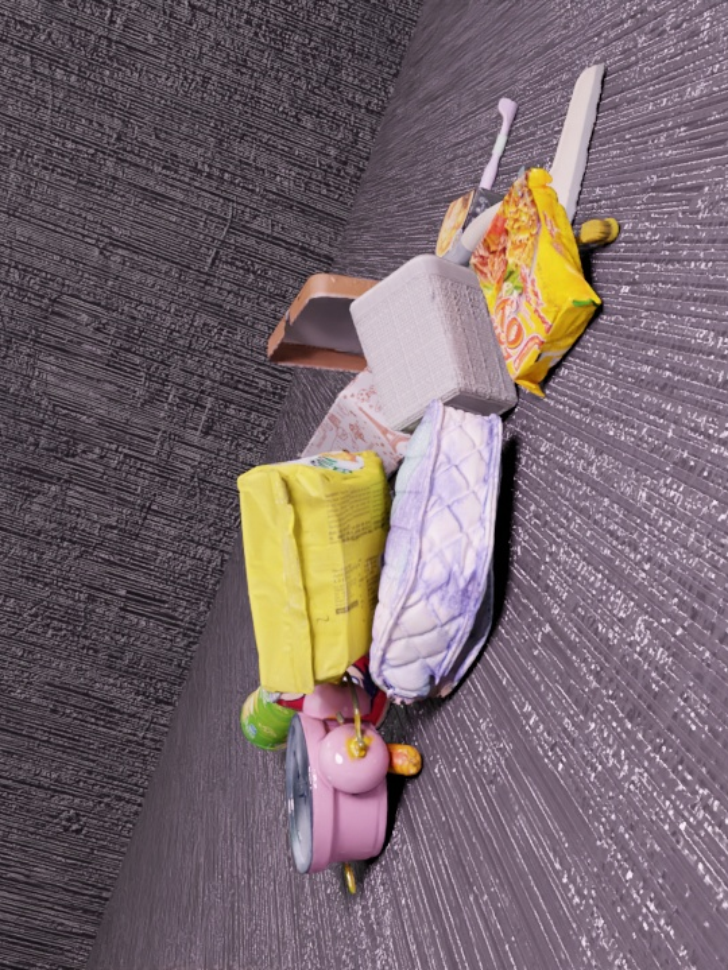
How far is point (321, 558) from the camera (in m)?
0.890
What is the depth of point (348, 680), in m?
1.009
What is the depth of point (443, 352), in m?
0.919
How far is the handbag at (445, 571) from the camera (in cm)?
88.2
